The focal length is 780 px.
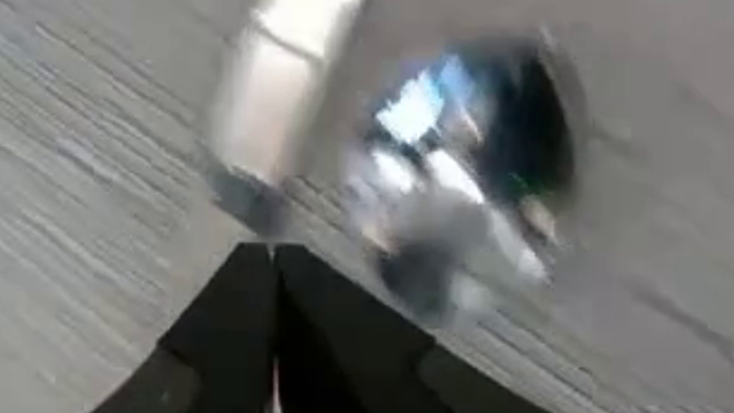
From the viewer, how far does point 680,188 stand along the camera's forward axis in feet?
0.488

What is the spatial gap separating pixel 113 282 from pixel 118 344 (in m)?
0.015

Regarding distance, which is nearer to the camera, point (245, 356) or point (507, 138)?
point (245, 356)

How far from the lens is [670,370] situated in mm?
153

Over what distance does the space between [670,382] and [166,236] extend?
0.330 ft

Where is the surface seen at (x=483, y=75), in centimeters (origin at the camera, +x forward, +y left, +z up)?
(15.2, -2.1, 2.5)

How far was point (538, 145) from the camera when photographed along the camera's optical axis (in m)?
0.152

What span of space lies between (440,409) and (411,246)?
93mm

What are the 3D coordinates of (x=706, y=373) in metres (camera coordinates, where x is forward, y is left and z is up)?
(0.152, -0.057, -0.028)

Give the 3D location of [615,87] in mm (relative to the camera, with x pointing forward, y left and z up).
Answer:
(149, -43, 21)

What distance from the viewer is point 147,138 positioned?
0.168 metres

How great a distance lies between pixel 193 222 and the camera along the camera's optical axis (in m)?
0.168

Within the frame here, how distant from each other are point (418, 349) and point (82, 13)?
0.417 ft

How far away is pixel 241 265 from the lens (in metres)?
0.097

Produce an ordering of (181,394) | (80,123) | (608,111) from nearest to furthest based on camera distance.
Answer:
(181,394) → (608,111) → (80,123)

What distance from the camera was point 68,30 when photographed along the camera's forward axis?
0.168 meters

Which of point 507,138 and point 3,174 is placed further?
point 3,174

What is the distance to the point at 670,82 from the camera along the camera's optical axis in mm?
147

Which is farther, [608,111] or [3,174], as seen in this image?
[3,174]

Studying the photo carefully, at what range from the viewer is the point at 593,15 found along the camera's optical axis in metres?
0.148

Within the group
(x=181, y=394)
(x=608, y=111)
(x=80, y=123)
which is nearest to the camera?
(x=181, y=394)

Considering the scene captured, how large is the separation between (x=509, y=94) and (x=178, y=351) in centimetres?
9.7

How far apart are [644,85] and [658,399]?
0.183 feet
